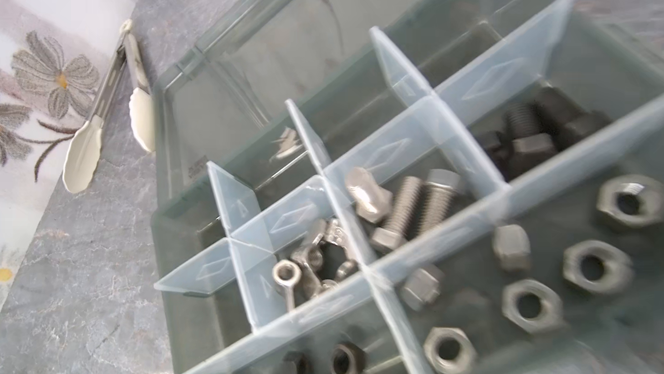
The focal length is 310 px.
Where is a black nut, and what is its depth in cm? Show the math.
Pixel: (348, 356)
Opposite edges: (331, 354), (361, 370)
Span in pixels = sqrt((361 - 331)^2 + (370 - 354)^2) = 34 px
Real span ≈ 2.1 cm
Distance from the camera = focal length * real span / span in pixels = 310 * 2.1 / 34 = 19.1 cm
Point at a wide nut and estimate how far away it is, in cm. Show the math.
Pixel: (630, 202)
Opposite edges: (630, 174), (630, 228)
Span in pixels = 228 - 174 = 54 px
Real span ≈ 2.5 cm
Distance from the camera = focal length * real span / span in pixels = 310 * 2.5 / 54 = 14.4 cm
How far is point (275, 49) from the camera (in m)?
0.310
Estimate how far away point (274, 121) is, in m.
0.228
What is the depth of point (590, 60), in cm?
15.6
